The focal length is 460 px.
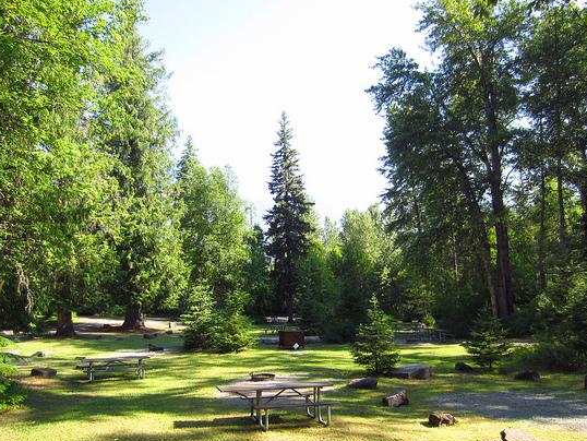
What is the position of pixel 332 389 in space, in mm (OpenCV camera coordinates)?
(849, 3712, 10054)

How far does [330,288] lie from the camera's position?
24676 mm

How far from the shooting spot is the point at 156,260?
28056mm

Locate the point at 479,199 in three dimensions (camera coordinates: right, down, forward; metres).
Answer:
(10.29, -1.16, 25.73)

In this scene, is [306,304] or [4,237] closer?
[4,237]

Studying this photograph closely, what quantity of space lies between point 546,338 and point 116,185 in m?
14.2

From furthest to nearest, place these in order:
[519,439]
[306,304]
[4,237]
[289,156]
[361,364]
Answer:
1. [289,156]
2. [306,304]
3. [361,364]
4. [4,237]
5. [519,439]

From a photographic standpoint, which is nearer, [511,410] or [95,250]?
[511,410]

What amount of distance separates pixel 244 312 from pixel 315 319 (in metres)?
21.0

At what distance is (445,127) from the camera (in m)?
23.9

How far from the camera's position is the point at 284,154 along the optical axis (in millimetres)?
40365

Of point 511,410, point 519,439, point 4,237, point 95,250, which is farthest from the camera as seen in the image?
point 95,250

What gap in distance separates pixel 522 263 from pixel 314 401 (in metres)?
25.2

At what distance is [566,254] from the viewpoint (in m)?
14.1

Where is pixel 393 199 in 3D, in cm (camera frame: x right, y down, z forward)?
(635, -134, 2958)

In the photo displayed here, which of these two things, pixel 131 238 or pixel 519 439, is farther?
pixel 131 238

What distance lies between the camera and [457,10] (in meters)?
24.1

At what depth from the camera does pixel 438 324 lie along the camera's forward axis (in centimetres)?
2619

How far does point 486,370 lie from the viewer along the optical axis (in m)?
12.5

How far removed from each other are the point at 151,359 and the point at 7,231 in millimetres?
8386

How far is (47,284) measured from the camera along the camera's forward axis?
478 inches

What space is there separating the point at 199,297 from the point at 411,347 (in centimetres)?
960

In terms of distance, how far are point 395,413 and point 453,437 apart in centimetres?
157
